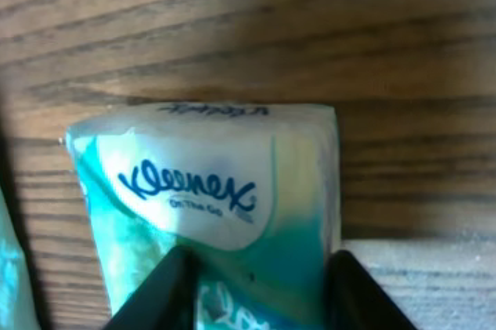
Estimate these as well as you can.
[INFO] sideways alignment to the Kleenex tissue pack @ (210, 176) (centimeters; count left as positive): 1.1
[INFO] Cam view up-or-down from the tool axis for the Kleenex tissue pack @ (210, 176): up
